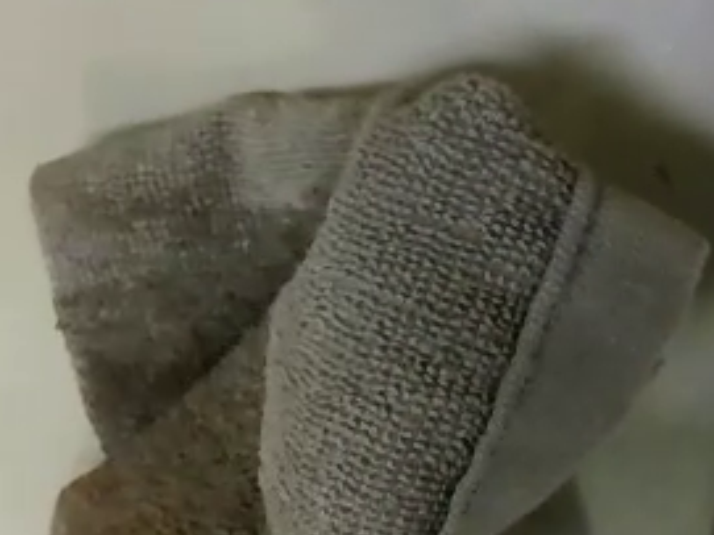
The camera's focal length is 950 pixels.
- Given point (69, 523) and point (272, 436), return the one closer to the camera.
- Point (272, 436)
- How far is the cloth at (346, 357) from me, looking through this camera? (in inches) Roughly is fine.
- 5 inches
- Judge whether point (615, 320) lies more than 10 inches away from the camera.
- No
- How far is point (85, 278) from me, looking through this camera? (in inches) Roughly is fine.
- 7 inches
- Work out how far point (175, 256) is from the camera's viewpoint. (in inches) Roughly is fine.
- 7 inches
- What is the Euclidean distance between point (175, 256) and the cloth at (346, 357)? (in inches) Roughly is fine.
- 3 inches
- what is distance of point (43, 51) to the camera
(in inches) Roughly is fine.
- 8 inches
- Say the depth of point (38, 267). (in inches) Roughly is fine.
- 9 inches
